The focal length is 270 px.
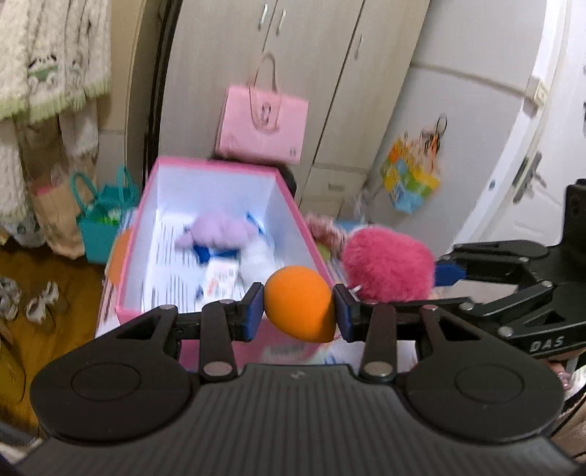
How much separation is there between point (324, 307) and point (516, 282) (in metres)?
0.143

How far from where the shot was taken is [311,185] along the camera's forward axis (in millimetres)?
1345

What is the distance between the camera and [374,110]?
46.63 inches

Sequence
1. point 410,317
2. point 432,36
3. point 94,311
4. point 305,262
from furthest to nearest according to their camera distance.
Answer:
point 432,36 > point 94,311 > point 305,262 > point 410,317

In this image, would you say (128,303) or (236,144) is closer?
(128,303)

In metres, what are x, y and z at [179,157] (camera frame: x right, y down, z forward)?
(-0.480, -0.282, 1.028)

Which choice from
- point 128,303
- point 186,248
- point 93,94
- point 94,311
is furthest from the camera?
point 94,311

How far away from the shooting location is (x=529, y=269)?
0.136 meters

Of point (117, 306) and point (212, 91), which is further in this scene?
point (212, 91)

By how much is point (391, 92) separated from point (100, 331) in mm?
1372

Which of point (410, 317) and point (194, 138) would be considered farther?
point (194, 138)

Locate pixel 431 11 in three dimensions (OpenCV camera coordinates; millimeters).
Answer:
(677, -1073, 918)

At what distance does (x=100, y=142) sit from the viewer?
95.0 centimetres

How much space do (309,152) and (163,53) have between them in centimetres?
81.1

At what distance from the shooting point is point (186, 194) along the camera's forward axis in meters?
0.429

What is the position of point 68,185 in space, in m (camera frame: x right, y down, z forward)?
(-0.827, -0.146, 0.730)

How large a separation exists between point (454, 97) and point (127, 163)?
1.441 meters

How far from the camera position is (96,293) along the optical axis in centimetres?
91.8

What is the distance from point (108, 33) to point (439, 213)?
143.0cm

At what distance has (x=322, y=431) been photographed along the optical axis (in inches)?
1.58

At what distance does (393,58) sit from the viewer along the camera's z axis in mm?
1033

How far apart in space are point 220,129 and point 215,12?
0.457 metres

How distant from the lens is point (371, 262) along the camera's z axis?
0.147m
